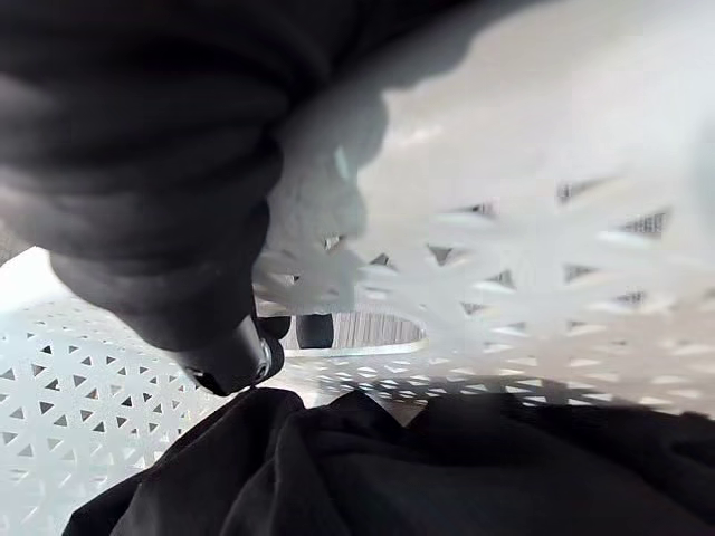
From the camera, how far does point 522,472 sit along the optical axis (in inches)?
3.20

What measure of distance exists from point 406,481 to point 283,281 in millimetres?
56

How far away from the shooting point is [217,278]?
61 millimetres

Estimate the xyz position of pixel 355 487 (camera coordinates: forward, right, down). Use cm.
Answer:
(8.0, 0.2, 4.8)

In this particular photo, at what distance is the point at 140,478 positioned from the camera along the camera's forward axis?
11.8 cm

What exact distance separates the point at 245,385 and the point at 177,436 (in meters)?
0.15

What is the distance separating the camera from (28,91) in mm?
34

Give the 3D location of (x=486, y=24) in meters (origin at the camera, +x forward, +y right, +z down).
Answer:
(0.035, 0.014, -0.027)

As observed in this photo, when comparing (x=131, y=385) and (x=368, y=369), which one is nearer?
(x=368, y=369)

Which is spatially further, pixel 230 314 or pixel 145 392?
pixel 145 392

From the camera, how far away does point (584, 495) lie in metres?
0.07

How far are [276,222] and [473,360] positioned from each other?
2.53 inches

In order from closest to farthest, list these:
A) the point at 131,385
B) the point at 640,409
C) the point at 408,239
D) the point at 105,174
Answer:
the point at 105,174
the point at 408,239
the point at 640,409
the point at 131,385

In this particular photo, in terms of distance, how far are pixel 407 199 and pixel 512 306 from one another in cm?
3.4

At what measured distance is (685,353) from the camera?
2.71 inches

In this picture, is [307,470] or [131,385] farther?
[131,385]

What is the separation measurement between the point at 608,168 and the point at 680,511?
79mm

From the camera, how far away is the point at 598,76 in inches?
1.43

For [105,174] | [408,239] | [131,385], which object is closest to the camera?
[105,174]

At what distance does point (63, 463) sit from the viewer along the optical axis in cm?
16.7

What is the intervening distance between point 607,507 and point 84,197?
0.11 m

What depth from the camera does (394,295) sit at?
7.9cm

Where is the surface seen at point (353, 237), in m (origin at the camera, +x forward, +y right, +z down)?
(0.066, 0.001, -0.009)
